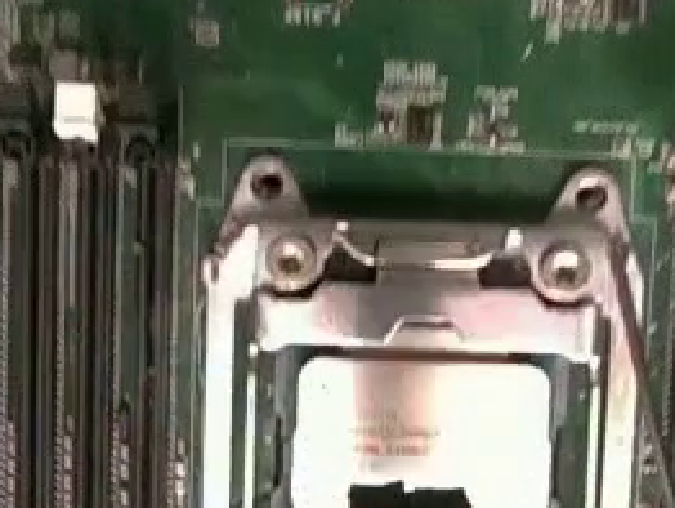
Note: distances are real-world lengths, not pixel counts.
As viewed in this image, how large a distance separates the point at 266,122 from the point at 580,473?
3.28 inches

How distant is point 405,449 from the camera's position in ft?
0.585

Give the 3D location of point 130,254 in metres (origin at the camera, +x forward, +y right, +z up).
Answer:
(0.180, -0.036, 0.000)

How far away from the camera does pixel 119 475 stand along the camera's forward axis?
0.189 metres

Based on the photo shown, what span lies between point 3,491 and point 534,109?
0.117 meters

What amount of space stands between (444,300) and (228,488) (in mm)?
52

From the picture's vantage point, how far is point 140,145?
0.545 feet

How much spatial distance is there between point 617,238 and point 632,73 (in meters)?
0.029

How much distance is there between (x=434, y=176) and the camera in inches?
7.02

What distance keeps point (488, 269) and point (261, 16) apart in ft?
0.192

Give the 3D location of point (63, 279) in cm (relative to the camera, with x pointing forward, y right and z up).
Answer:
(18.1, -4.8, -0.4)

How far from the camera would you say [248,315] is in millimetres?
181

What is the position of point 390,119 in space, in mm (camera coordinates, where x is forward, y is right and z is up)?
(177, 9, 23)

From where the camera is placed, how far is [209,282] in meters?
0.181

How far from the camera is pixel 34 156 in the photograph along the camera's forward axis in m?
0.174

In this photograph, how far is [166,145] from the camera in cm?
17.6

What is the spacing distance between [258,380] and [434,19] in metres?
0.070

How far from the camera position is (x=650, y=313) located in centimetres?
18.0
